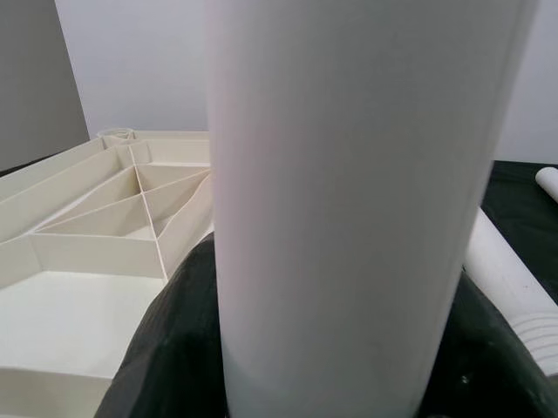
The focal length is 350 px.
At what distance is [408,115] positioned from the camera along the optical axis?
0.047 m

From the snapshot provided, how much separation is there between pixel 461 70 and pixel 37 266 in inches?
11.38

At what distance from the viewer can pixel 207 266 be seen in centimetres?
6.6

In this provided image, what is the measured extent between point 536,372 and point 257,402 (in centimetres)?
4.6

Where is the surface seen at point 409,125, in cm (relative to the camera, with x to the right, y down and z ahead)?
(1.8, -1.1, 4.8)

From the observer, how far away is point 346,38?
0.142ft

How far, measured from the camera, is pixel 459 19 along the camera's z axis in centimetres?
4.3

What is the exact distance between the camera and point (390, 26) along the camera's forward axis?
0.140ft

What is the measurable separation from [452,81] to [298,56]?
0.069ft

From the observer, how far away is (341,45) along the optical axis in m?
0.043

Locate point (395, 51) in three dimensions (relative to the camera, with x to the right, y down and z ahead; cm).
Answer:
(1.5, -1.9, 4.4)

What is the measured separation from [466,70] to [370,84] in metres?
0.014

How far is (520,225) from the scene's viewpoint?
37.3cm

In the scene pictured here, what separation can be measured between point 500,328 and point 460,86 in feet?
0.137

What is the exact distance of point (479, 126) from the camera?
5.2cm

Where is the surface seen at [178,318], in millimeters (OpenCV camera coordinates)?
(-17, 19, 58)

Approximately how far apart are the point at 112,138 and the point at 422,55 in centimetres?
45.8

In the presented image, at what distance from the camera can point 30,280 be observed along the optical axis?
244 millimetres
